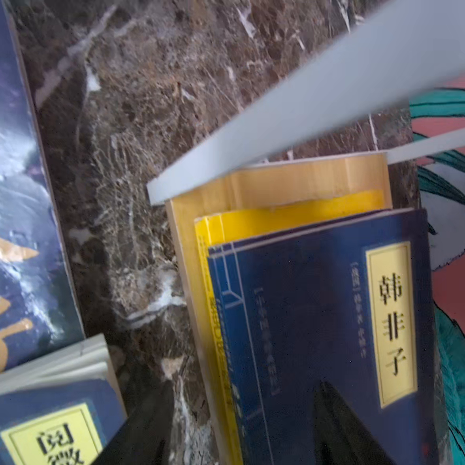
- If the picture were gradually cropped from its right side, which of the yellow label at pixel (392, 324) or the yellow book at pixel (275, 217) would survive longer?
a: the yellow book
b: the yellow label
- a
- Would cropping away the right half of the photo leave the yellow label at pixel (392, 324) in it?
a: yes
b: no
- b
